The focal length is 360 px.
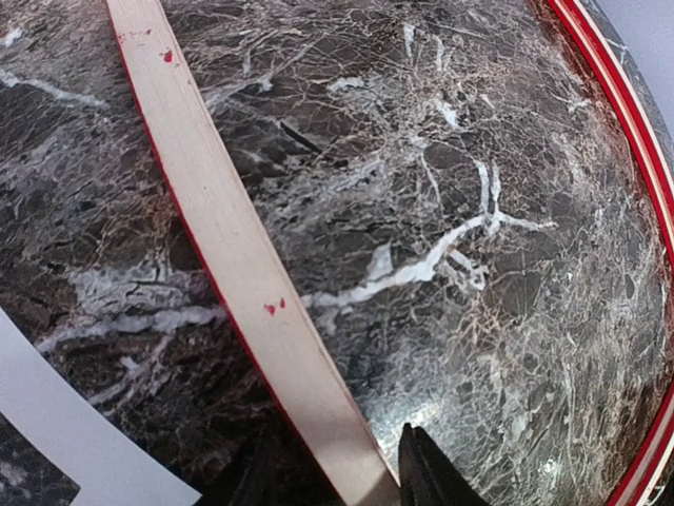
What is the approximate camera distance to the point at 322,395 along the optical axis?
8.5 centimetres

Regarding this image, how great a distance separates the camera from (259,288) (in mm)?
86

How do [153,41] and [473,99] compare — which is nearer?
[153,41]

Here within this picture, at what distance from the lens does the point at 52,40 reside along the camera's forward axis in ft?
0.295

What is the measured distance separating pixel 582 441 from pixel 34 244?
25.5cm

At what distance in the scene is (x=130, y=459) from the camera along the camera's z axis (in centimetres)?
8.2

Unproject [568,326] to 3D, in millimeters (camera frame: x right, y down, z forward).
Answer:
(117, 35, 147)

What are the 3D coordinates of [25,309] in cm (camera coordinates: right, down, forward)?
(-8.8, 1.6, 7.9)

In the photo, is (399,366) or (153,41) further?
(399,366)

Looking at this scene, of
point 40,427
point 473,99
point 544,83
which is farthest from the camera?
point 544,83

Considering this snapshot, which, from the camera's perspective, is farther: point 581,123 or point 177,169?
point 581,123

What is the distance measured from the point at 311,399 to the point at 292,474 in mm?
35

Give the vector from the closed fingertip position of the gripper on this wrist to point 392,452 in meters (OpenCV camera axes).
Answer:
(0.019, 0.013, 0.016)

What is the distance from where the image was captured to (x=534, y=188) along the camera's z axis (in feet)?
0.500

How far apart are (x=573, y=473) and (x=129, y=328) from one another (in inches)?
8.56

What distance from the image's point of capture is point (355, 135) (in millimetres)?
123

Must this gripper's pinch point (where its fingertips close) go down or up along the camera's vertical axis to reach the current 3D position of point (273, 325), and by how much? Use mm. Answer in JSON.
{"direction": "up", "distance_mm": 37}

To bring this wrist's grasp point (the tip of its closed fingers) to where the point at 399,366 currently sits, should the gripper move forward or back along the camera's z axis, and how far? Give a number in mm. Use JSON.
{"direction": "forward", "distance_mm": 22}

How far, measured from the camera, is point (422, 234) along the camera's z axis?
125mm

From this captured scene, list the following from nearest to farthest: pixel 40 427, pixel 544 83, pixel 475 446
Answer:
pixel 40 427 < pixel 475 446 < pixel 544 83

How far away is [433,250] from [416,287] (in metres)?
0.015

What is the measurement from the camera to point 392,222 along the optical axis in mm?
122

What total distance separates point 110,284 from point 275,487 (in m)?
0.078

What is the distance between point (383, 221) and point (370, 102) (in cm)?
4.7

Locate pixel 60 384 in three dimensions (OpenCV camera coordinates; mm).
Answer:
(-77, 37, 79)

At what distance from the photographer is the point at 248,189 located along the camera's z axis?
4.22 inches

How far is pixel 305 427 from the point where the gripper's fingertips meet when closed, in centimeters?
1.6
